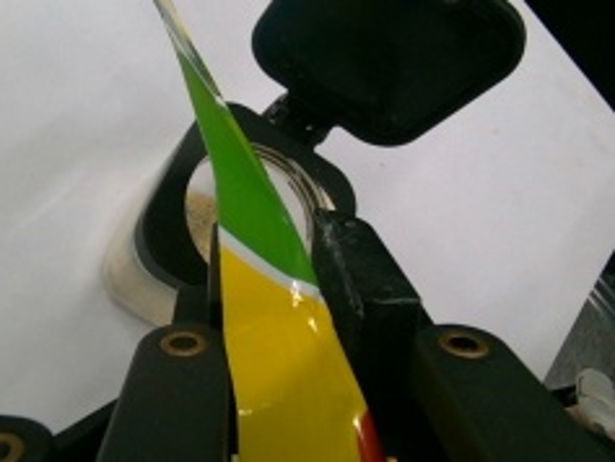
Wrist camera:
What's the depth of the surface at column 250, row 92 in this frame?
roughly 31.9 centimetres

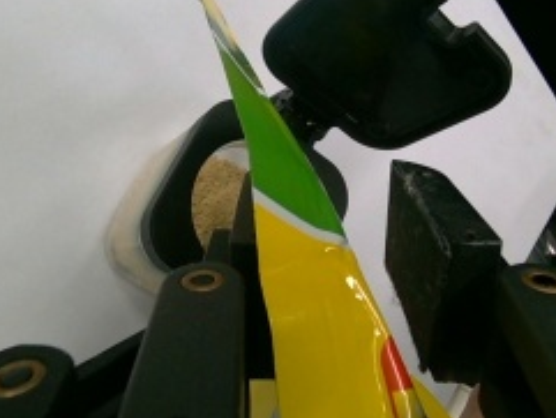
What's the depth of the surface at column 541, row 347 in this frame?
roughly 6.0 centimetres

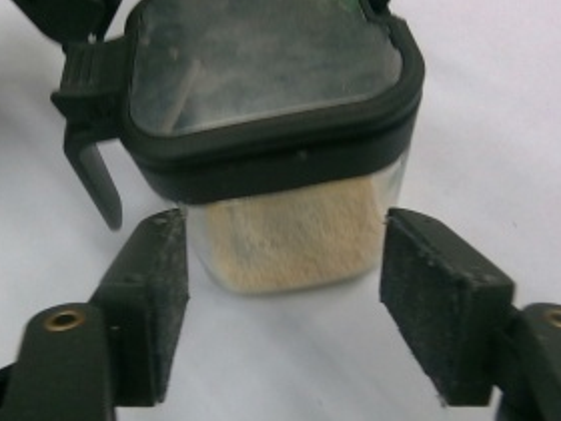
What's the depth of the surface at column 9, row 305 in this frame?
roughly 17.9 centimetres

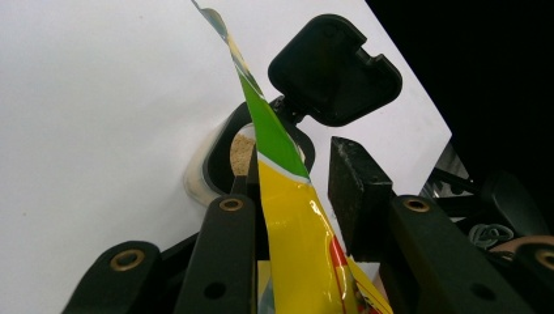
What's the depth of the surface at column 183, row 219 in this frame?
roughly 24.7 centimetres

